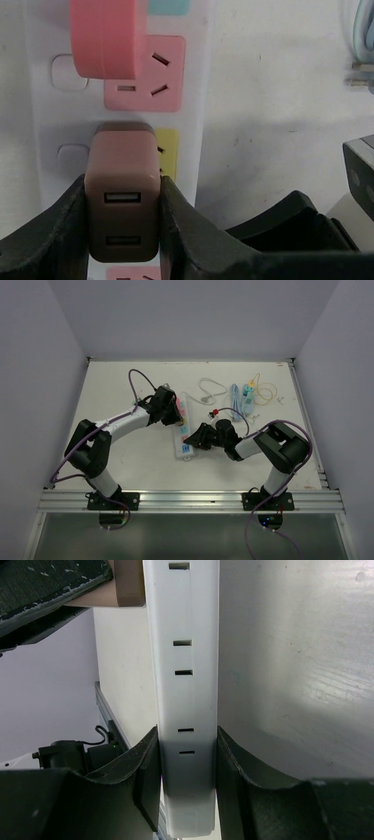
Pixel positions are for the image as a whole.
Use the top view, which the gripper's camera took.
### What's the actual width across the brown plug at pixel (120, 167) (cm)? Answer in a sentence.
The physical width of the brown plug at pixel (120, 167) comes out to 2.5 cm.

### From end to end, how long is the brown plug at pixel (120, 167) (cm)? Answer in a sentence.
Tip to tip, the brown plug at pixel (120, 167) measures about 5.5 cm.

